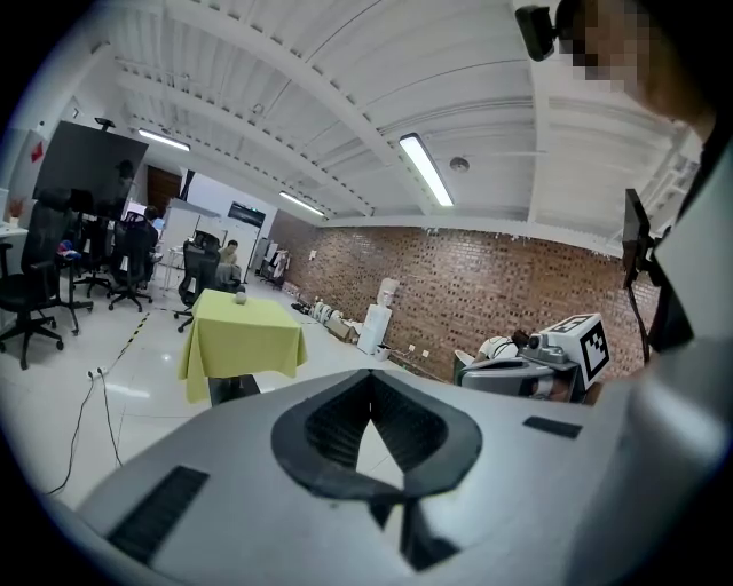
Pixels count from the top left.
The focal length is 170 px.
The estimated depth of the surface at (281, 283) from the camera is 583 cm.
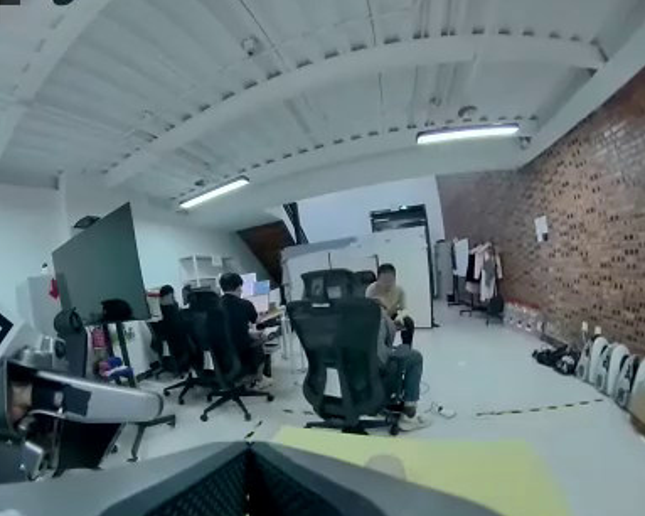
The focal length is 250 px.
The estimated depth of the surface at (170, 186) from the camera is 369 cm.
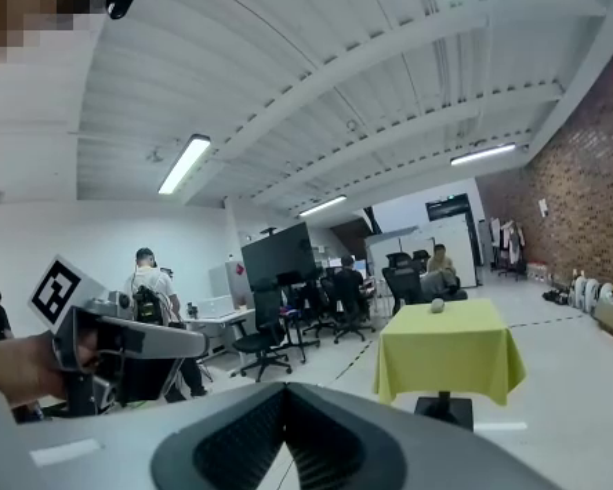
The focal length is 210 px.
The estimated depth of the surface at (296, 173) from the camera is 379 cm.
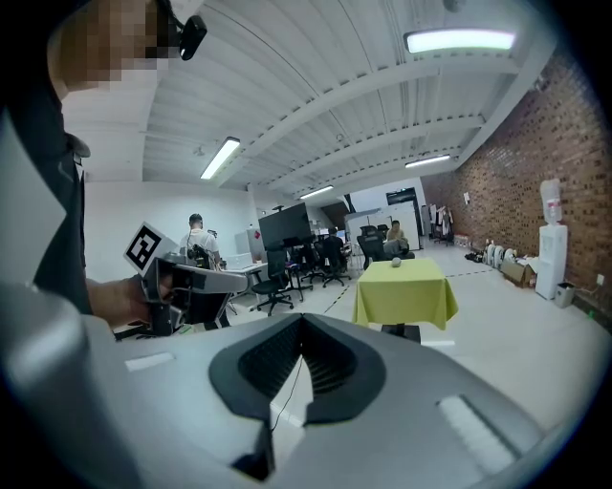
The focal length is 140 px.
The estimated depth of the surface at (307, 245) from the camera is 343 cm.
